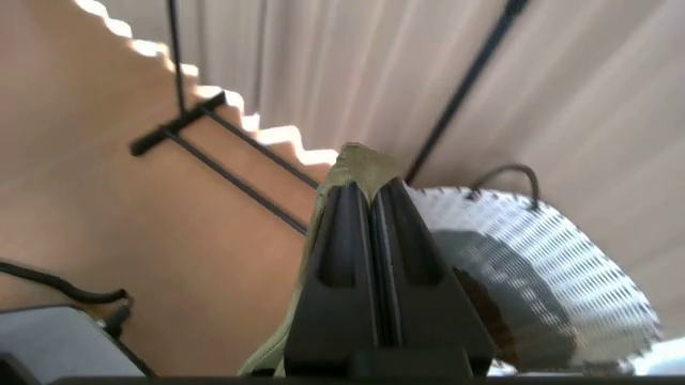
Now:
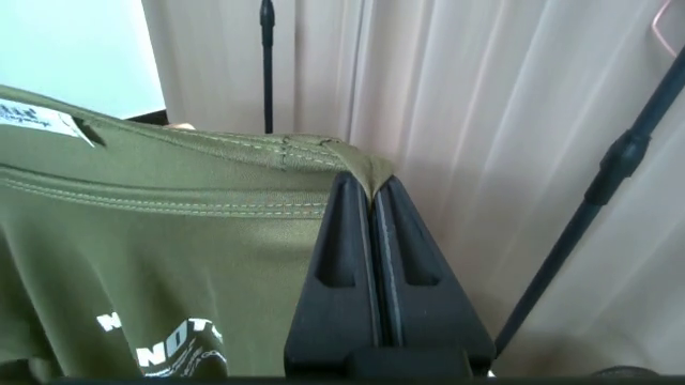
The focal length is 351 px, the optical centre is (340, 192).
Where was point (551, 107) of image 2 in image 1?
out of view
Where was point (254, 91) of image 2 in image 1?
out of view
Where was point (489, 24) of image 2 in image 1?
out of view
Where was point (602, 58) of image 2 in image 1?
out of view
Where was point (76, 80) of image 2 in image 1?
out of view
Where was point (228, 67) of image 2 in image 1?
out of view
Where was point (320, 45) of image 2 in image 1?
out of view
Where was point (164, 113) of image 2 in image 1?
out of view
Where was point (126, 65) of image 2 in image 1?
out of view
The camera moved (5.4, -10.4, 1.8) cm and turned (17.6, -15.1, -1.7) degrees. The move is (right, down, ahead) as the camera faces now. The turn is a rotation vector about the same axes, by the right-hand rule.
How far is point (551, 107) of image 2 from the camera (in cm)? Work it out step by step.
In image 1: out of view, so can't triangulate
Estimated depth ≈ 62.7 cm
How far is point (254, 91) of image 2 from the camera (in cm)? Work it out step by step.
In image 1: out of view, so can't triangulate
Estimated depth ≈ 127.7 cm
